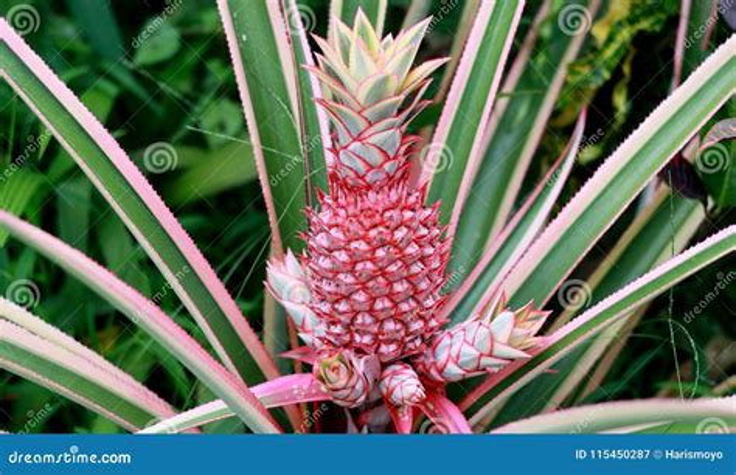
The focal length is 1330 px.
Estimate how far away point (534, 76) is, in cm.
122.5
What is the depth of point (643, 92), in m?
1.276
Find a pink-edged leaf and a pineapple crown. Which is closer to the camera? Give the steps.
Pink-edged leaf: pixel (513, 238), depth ≈ 110.2 cm
Pineapple crown: pixel (371, 100), depth ≈ 93.0 cm
Depths: 93.0 < 110.2
Answer: pineapple crown
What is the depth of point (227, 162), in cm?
124.9
